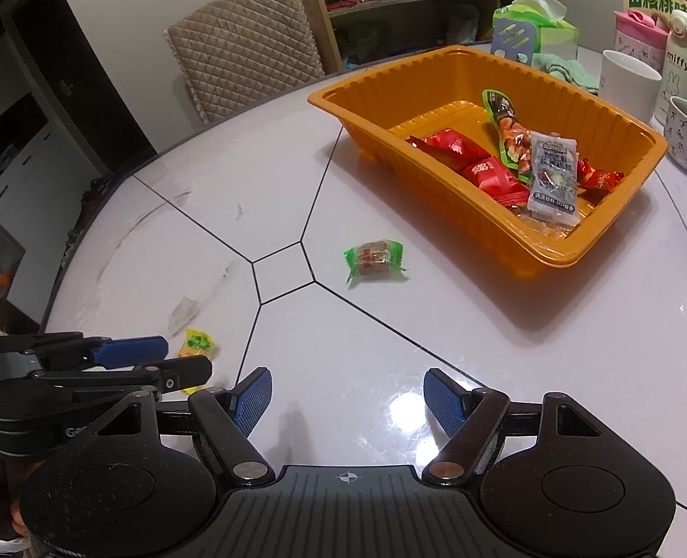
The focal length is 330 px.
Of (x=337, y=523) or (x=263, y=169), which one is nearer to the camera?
(x=337, y=523)

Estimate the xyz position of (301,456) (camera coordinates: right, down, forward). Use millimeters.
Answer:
(-25, 104, 176)

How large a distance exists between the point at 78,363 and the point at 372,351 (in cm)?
19.4

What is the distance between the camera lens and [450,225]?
246 mm

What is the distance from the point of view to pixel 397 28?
1.064m

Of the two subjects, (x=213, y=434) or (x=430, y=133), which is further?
(x=430, y=133)

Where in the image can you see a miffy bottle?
(682, 70)

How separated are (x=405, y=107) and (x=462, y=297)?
0.764 ft

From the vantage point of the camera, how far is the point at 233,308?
0.251 meters

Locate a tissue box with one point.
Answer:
[534,30]

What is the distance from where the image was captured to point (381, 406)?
18.4cm

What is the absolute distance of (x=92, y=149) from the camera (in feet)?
7.237

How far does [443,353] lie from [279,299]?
123 millimetres

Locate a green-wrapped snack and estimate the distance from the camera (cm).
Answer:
(374, 258), 22.3 cm

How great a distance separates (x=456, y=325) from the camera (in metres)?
0.201

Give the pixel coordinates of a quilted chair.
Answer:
[246,48]

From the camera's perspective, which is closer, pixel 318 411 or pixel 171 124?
pixel 318 411

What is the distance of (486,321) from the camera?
0.197 metres

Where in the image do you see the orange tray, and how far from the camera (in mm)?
[568, 258], 133 mm

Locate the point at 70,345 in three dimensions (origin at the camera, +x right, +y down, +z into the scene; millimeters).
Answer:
(-172, 39, 156)

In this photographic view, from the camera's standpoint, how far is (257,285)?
0.849 ft

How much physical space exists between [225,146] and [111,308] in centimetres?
26.2
